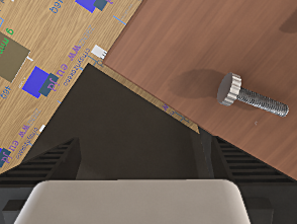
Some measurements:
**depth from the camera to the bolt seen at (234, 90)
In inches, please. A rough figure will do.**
The camera is 8 in from the bolt seen at (234, 90).

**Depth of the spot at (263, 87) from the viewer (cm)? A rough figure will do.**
It's about 23 cm away.

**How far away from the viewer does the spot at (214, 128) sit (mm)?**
Its depth is about 250 mm.

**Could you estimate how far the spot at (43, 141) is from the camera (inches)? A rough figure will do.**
Looks like 25 in.

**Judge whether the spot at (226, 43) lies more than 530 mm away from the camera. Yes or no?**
no

